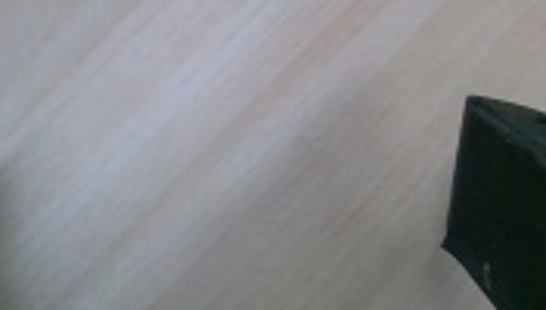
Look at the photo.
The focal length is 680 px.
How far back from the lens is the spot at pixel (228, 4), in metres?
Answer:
0.129 meters.
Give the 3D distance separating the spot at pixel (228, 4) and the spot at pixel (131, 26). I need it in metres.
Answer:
0.019 meters.
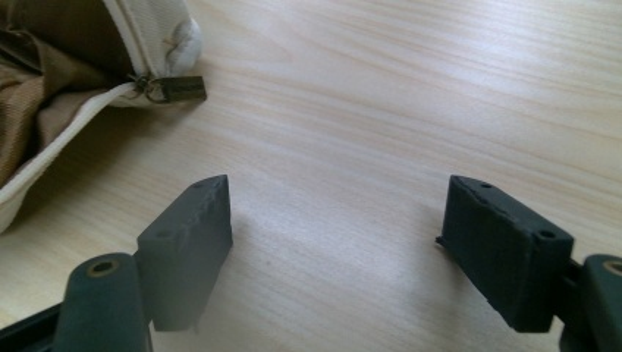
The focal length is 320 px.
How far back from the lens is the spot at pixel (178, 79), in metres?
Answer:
0.135 meters.
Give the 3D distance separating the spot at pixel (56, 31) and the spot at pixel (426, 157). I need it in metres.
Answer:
0.142 meters.
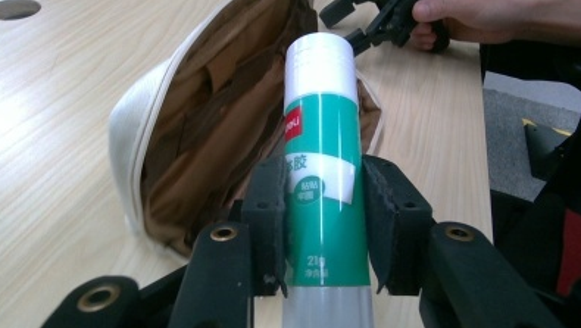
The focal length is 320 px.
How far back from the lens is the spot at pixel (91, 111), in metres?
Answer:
0.267 meters.
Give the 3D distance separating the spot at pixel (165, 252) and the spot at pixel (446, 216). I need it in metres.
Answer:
0.199 meters.
